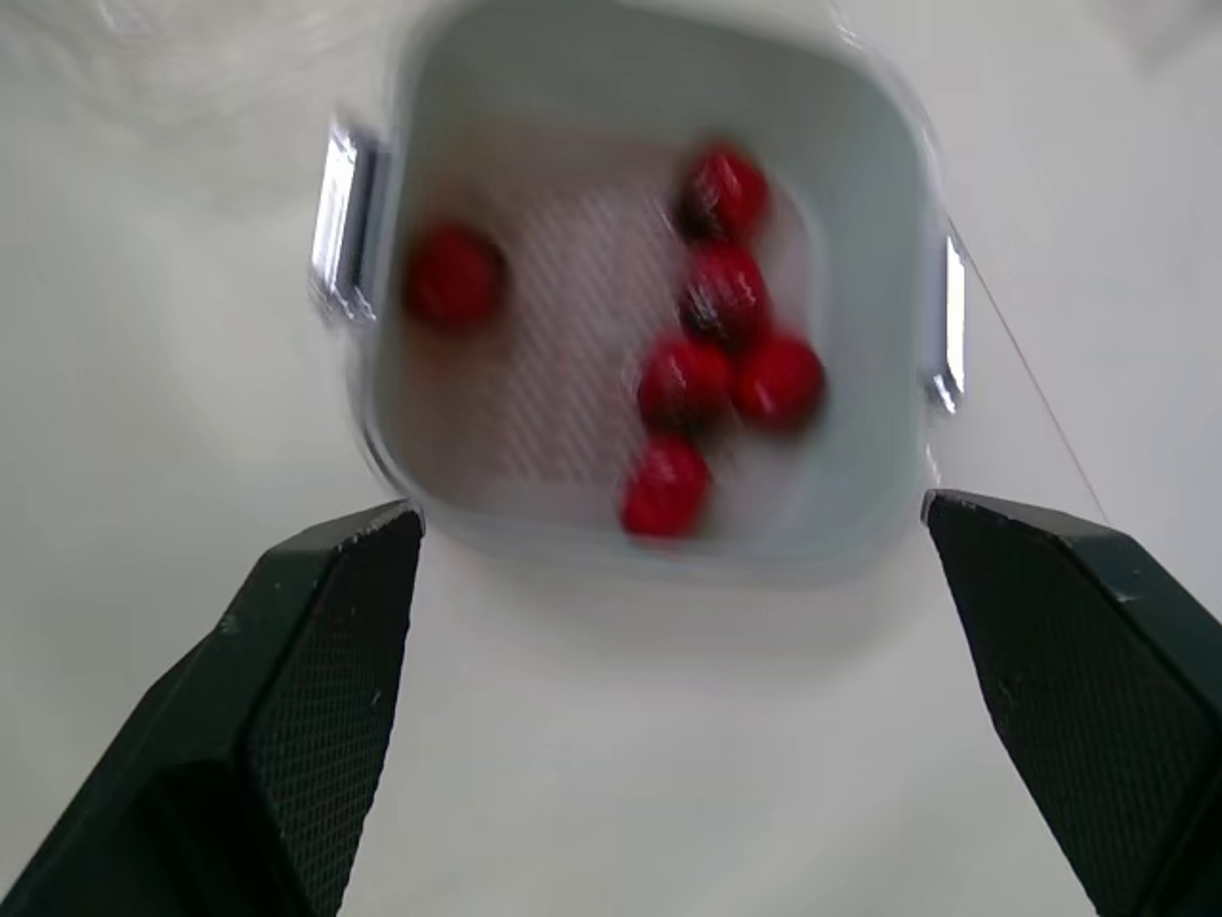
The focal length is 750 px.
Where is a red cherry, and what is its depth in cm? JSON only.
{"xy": [669, 486], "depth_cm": 22.7}
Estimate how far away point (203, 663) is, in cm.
6.1
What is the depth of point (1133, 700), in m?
0.06
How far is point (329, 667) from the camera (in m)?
0.07
